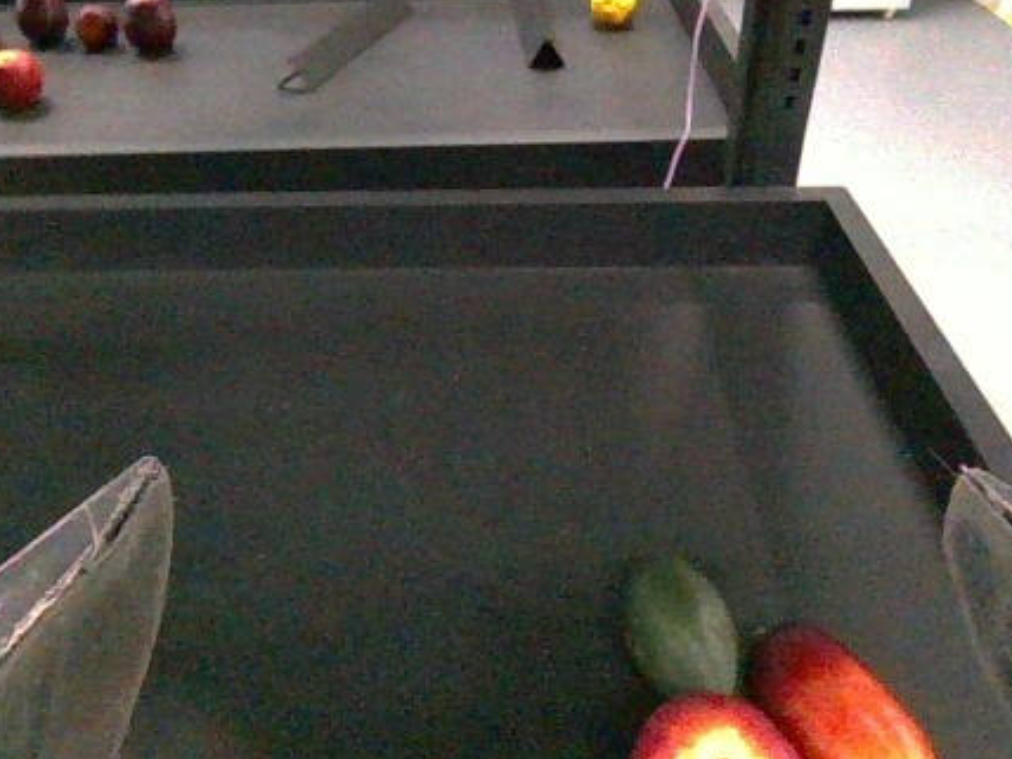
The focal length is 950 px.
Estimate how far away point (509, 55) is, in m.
1.34
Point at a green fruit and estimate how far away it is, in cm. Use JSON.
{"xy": [682, 637], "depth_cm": 49.7}
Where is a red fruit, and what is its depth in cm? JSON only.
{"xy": [10, 74], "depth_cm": 120.2}
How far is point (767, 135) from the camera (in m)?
0.85
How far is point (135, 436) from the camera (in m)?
0.70
